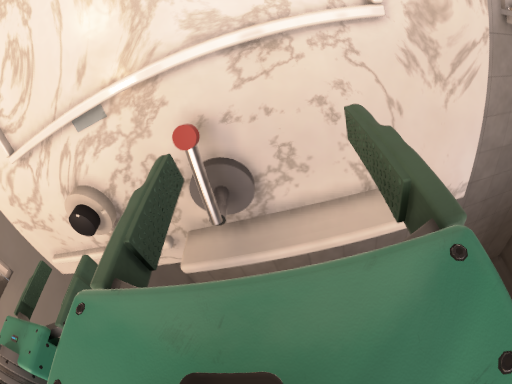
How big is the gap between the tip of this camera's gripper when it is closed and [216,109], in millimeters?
229

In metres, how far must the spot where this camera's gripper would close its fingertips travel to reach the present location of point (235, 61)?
0.216

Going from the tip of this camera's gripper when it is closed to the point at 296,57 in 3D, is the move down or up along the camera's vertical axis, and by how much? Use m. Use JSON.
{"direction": "up", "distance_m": 0.151}

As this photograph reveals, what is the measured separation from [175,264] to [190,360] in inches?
86.88

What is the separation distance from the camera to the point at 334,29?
0.887 ft

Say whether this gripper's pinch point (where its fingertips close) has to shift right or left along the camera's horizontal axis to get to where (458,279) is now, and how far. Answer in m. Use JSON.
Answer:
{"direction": "right", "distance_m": 0.036}

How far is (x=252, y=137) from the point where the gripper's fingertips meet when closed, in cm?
23.9

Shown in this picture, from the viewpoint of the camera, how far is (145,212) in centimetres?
10.8

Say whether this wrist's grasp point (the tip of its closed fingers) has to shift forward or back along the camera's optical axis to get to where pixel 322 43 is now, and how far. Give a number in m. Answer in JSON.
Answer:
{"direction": "forward", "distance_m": 0.140}

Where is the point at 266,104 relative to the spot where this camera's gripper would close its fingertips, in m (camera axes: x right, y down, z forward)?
(0.014, -0.097, 0.198)

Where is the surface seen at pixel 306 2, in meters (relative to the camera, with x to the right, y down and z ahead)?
(0.063, -0.238, 0.249)

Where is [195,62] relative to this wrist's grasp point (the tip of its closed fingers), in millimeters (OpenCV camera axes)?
(-82, -146, 156)

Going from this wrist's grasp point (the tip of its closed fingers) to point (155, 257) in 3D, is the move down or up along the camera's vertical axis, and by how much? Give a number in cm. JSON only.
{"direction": "down", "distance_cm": 5.8}

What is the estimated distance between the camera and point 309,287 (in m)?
0.044

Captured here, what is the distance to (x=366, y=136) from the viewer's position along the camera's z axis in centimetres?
10.2

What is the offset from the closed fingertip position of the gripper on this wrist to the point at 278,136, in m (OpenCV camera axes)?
(0.033, -0.057, 0.231)

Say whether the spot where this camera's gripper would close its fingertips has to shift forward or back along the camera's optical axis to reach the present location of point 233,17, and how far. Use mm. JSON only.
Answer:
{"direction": "forward", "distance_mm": 119}

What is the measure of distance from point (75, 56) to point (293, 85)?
1.094 feet

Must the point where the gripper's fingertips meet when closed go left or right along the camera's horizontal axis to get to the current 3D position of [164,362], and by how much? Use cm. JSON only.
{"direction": "left", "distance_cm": 1.9}

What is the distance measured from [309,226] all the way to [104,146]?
0.384 meters
